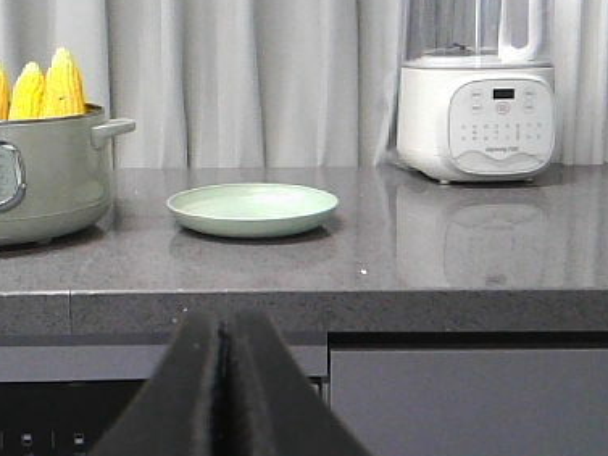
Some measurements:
<question>Let me know how far beyond pixel (571, 279) pixel (445, 137) sits along the viewing direction. Give it in millimetres. A rough figure will do. Leave out the unit.</question>
<answer>374</answer>
<question>What's the camera's distance to pixel (512, 361) (millimetres)? A rough figure will do. Leave out the unit.</question>
<answer>747</answer>
<question>I'd like to know which is nearer the camera: pixel (34, 70) or pixel (65, 431).</question>
<answer>pixel (65, 431)</answer>
<question>Please tell me whether pixel (597, 169) or pixel (10, 144) is farther from the camera.</question>
<answer>pixel (597, 169)</answer>
<question>Distance, pixel (34, 70) to pixel (65, 431) (millimetres)? A rough figure will do. Leave out the unit.</question>
<answer>454</answer>
